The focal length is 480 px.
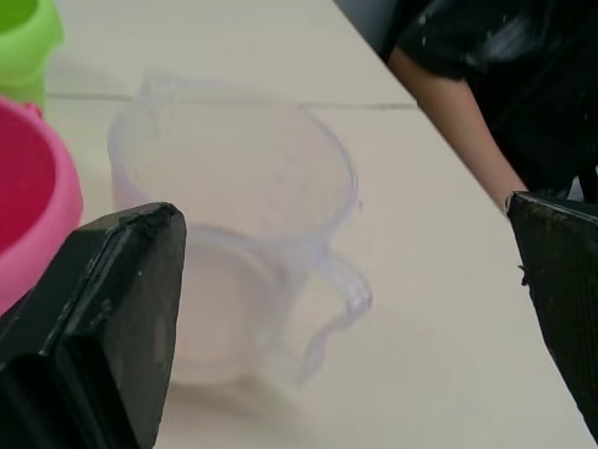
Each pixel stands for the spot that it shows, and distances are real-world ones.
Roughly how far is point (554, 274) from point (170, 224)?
2.67 inches

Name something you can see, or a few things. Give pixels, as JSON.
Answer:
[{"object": "cup", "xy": [236, 267]}]

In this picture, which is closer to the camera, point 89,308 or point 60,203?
point 89,308

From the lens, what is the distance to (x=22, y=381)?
5.5 cm

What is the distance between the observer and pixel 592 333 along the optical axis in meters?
0.070

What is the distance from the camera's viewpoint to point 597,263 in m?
0.069

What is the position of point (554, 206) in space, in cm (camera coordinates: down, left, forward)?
(-0.3, -4.4, 8.1)

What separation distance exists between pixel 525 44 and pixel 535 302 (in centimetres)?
65.0

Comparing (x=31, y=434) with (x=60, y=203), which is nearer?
(x=31, y=434)

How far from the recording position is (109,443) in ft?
0.212

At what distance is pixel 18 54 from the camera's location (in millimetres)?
206

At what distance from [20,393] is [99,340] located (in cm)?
1.1

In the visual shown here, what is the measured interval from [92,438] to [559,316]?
74 millimetres

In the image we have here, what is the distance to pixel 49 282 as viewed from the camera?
63 mm

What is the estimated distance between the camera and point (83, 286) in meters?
0.061

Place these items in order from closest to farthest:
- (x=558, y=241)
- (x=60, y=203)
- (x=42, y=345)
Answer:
(x=42, y=345) → (x=558, y=241) → (x=60, y=203)

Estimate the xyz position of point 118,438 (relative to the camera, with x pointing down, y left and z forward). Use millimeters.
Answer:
(29, 25, 65)

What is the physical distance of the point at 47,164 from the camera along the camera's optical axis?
16.3cm
